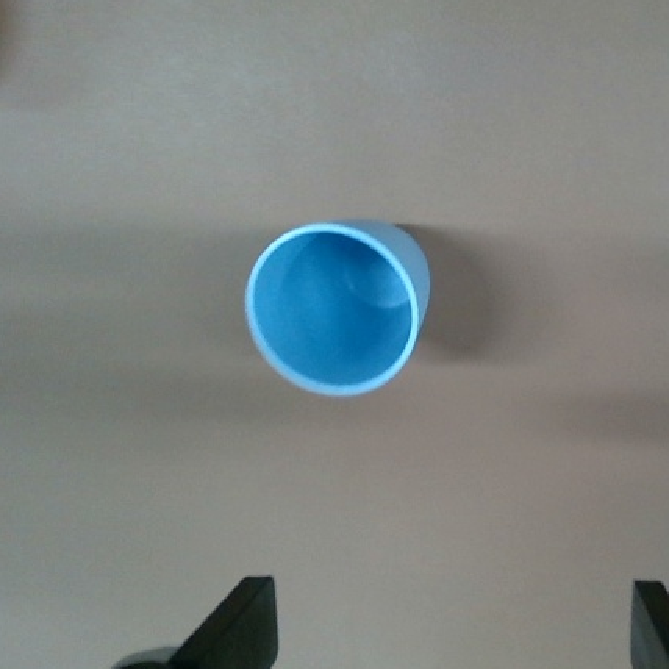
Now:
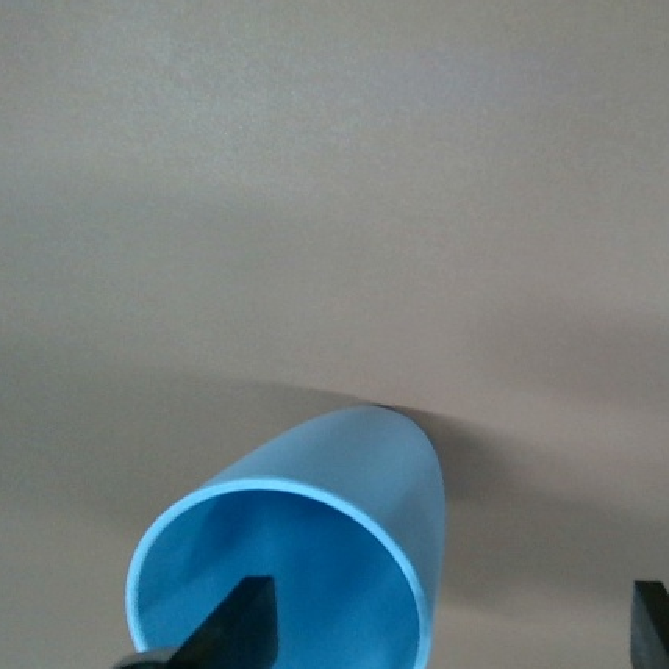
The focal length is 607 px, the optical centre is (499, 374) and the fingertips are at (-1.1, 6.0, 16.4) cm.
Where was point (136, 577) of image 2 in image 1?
[255, 286]
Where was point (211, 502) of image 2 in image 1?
[298, 241]
